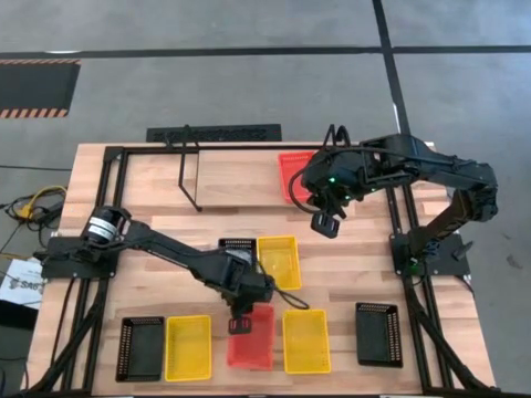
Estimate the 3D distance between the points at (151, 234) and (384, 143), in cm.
45.2
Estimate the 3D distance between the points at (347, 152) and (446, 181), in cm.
18.5
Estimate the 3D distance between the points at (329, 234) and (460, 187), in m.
0.240
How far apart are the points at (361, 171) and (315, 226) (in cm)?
13.7
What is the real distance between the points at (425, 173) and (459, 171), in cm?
8.3
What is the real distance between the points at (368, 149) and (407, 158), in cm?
6.3
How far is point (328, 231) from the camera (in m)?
0.658
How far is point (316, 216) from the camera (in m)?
0.660
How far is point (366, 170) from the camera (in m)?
0.563
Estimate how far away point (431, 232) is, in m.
0.838
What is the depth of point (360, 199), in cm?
65.1
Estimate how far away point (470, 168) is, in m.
0.596
